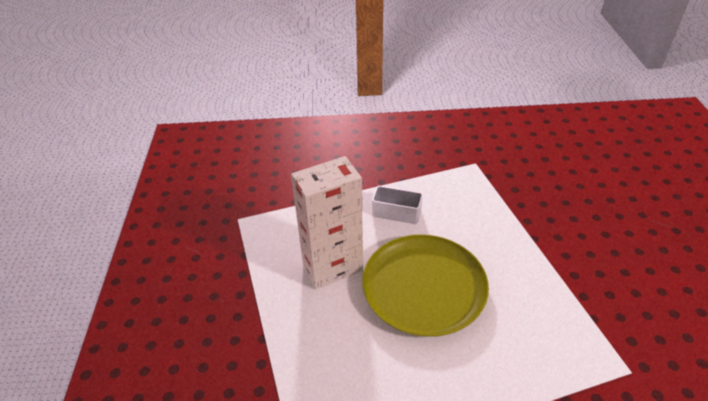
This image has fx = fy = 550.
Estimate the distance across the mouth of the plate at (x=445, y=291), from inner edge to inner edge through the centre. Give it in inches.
7

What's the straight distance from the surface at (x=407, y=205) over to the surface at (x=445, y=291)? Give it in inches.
7

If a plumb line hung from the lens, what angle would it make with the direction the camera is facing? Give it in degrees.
46

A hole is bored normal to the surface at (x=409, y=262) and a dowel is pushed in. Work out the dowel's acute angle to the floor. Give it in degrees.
90

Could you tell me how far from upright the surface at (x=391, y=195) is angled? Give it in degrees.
0

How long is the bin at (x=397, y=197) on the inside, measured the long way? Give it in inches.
3

